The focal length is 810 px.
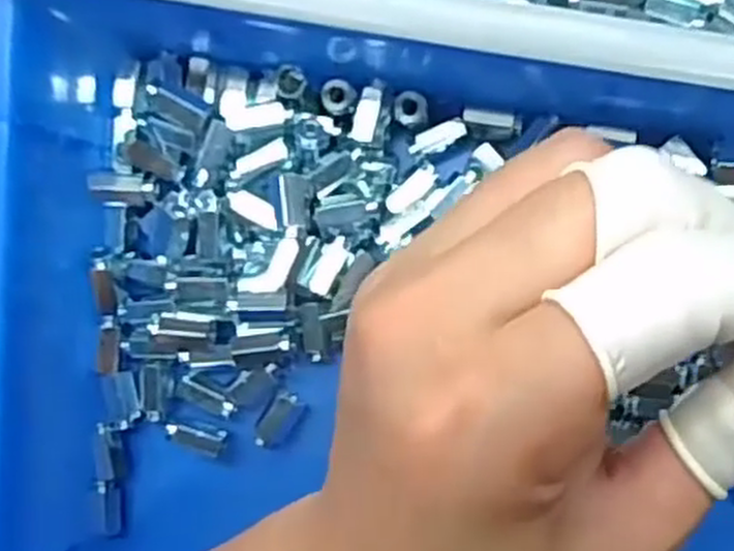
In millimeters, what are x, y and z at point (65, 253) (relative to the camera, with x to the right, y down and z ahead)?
(-99, -4, 300)

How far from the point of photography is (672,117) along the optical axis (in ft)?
0.914

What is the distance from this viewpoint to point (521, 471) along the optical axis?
117 millimetres

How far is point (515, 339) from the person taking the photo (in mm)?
120

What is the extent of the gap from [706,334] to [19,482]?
0.235 meters

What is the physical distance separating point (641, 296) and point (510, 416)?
0.088 feet

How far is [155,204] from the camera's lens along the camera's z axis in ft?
1.008

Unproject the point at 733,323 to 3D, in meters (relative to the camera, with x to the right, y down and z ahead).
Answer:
(0.056, 0.007, 0.115)

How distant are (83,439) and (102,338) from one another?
3.8 centimetres

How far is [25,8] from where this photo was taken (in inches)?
10.63

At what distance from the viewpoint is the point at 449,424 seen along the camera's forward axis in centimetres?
11.6

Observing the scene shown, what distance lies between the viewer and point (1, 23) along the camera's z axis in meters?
0.266

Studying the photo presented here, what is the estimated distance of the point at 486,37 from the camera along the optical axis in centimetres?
23.1

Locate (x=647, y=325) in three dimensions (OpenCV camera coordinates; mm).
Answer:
(42, 7, 114)

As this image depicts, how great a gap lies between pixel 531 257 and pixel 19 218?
199mm

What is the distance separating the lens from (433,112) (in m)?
0.295
